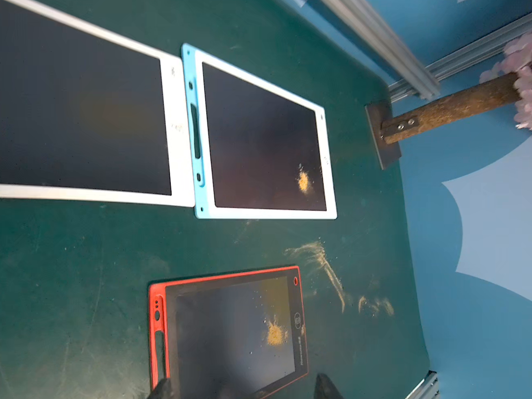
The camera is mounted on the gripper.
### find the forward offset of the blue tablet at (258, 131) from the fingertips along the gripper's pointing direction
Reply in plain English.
31 cm in the pointing direction.

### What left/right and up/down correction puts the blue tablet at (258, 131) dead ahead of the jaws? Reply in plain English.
You'd go 2 cm right and 2 cm up.

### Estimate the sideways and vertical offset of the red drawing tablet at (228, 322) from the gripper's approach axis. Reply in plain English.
Move the gripper 2 cm left and 14 cm down.

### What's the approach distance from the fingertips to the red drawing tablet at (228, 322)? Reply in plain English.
It's 16 cm.

